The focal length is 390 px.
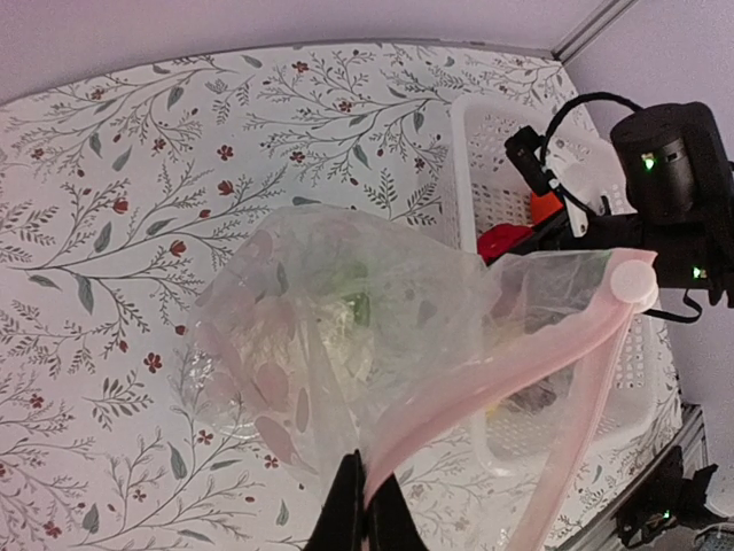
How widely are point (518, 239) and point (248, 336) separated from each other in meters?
0.264

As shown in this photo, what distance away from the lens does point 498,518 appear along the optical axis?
0.350 metres

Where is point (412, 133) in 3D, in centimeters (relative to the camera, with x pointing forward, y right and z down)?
(43.8, 5.8, -16.0)

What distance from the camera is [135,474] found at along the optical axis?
0.272 m

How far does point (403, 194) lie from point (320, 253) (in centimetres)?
12.7

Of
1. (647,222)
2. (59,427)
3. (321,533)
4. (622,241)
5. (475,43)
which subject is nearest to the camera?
(321,533)

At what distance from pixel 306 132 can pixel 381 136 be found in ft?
0.279

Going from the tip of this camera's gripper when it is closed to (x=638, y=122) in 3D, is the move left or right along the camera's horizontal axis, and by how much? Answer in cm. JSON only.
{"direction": "right", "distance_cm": 17.2}

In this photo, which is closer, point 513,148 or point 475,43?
point 513,148

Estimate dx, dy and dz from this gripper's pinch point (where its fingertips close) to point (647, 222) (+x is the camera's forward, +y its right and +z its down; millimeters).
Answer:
(112, 183, -83)

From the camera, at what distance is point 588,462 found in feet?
1.362

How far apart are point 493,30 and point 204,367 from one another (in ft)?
2.057

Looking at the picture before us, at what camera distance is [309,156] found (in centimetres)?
39.0

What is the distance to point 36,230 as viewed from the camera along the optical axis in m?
0.287

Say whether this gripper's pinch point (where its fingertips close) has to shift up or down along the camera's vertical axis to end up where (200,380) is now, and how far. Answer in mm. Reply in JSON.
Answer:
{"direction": "down", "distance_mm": 43}

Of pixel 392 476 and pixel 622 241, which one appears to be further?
pixel 622 241

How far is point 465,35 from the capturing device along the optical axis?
1.721 feet

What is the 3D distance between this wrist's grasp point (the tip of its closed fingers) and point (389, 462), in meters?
0.015

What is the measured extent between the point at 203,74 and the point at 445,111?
11.71 inches

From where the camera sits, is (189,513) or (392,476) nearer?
(392,476)

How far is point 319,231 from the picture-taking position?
346 mm

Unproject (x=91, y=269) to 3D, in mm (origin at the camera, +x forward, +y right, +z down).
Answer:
(300, -250, -1)

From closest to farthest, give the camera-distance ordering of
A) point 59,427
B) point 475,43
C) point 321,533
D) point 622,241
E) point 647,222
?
1. point 321,533
2. point 647,222
3. point 622,241
4. point 59,427
5. point 475,43

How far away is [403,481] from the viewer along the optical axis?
34.1 cm

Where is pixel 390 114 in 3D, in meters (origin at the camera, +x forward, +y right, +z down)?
(0.435, 0.032, -0.184)

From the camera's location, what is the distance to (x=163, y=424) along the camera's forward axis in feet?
0.956

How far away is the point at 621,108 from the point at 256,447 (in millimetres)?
747
